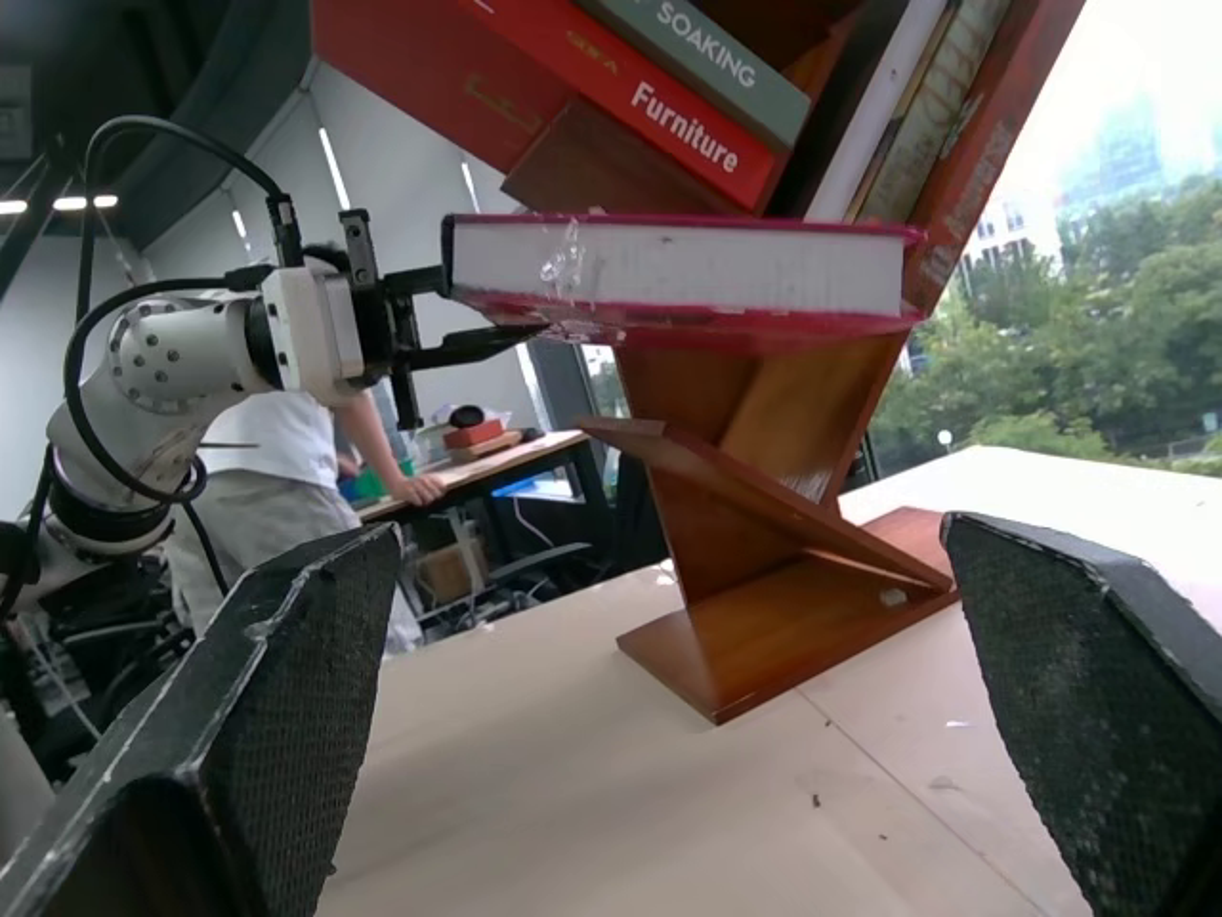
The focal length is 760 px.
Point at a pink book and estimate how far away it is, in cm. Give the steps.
Pixel: (621, 281)
Endpoints: (448, 276), (900, 288)
Apparent size = √((900 − 448)² + (288 − 276)²) = 452 px
True size ≈ 17.9 cm
Distance from the camera = focal length × true size ÷ apparent size = 760 × 17.9 ÷ 452 = 30.1 cm
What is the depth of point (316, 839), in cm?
7.2
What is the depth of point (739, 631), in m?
0.52
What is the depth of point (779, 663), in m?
0.46
